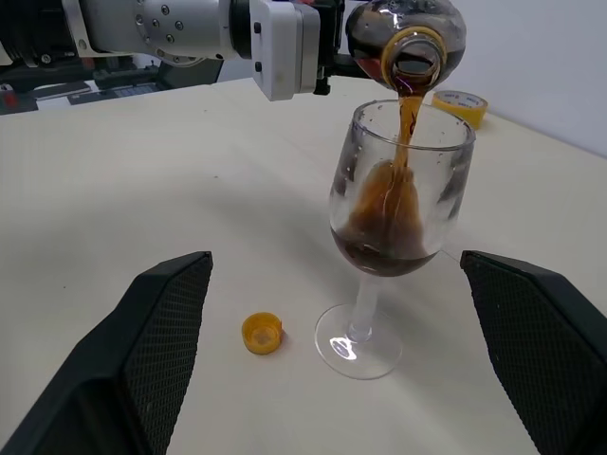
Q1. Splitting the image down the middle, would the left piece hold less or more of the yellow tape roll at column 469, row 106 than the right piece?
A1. Less

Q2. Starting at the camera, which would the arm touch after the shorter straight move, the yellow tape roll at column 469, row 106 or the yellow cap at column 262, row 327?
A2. The yellow cap

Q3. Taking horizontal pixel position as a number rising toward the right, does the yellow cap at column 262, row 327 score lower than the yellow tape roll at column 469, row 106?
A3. Yes

